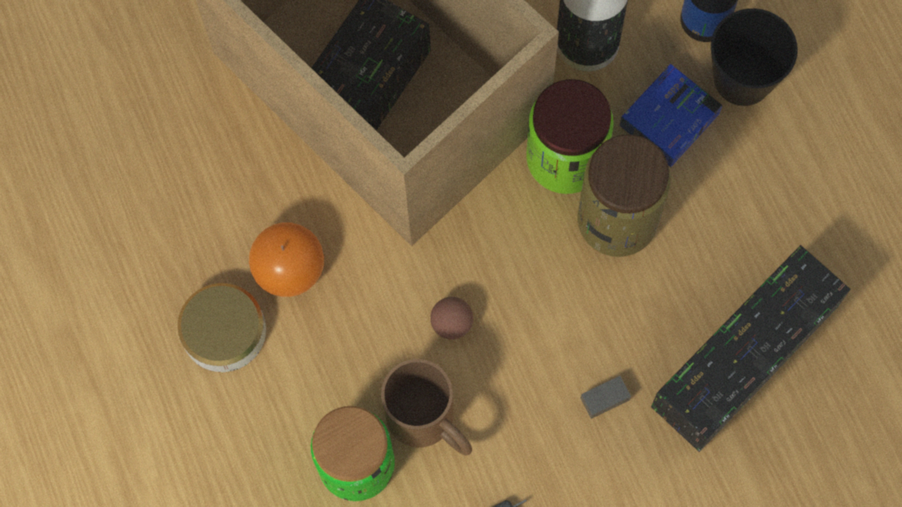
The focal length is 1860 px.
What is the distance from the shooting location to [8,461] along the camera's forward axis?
6.022 ft

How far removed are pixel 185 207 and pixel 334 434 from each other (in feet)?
1.078

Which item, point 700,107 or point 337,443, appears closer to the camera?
point 337,443

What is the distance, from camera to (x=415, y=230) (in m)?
1.861

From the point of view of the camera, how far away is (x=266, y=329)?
73.70 inches

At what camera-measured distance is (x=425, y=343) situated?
186.6 centimetres

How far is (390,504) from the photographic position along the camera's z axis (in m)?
1.819

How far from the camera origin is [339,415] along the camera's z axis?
173.1 centimetres

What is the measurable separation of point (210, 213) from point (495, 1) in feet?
1.247

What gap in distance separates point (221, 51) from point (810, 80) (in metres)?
0.614

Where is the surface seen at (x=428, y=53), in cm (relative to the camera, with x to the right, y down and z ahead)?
(-2.3, -21.1, 195.3)

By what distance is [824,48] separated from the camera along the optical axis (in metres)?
1.955

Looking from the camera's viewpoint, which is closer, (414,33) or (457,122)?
(457,122)

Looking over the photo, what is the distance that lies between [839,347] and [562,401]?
0.283 m

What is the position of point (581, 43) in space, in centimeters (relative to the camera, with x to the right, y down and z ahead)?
(13.3, -21.3, 188.4)

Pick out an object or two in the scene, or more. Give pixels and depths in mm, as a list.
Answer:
- box (749, 348): 1791 mm
- cup (751, 55): 1949 mm

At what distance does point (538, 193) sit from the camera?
1.911 meters

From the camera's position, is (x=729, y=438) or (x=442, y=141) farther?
(x=729, y=438)
